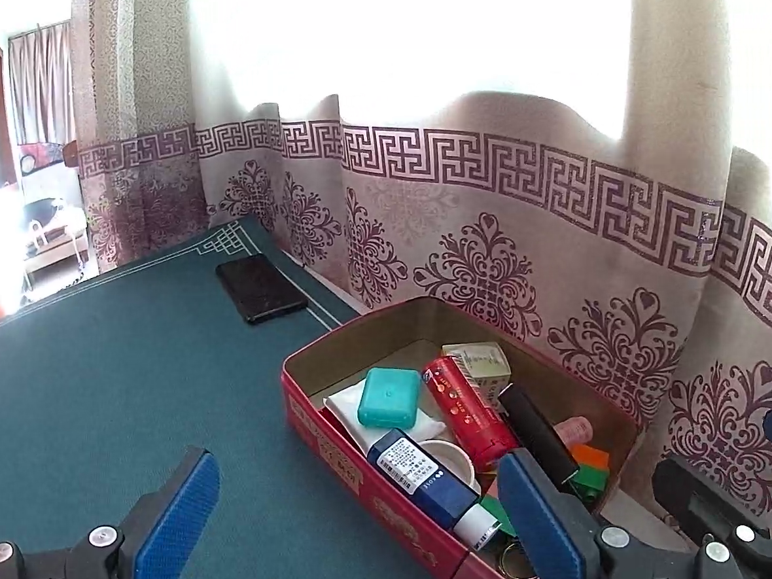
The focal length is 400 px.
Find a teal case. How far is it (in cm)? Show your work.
Location: (392, 390)
Endpoints: (361, 394), (417, 401)
Size in pixels = √((417 - 361)² + (401 - 394)²) = 56 px
True size ≈ 3.8 cm
Depth = focal length × true size / size in pixels = 400 × 3.8 / 56 = 27.1 cm
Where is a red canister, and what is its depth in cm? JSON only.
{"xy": [483, 434], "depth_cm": 24.6}
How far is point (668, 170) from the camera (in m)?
0.157
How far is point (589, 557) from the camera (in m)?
0.062
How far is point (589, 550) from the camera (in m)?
0.064
